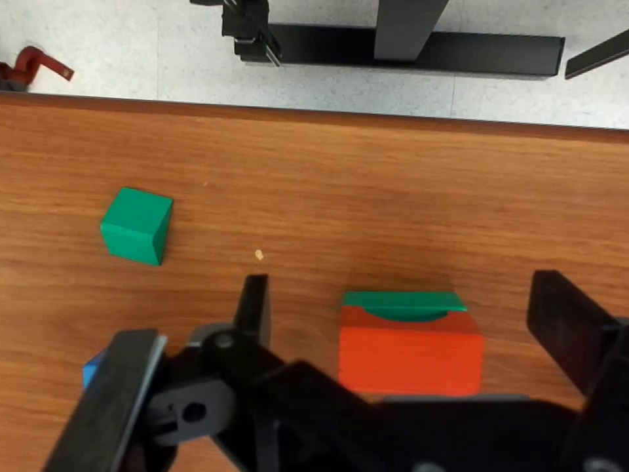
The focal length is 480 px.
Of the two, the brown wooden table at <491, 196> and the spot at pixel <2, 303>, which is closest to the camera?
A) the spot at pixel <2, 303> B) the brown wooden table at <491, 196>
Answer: B)
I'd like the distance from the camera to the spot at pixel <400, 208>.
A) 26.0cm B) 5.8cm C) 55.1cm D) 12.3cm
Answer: A)
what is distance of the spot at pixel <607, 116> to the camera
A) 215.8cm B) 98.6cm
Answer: B)
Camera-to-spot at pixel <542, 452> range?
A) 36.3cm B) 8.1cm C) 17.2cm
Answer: B)
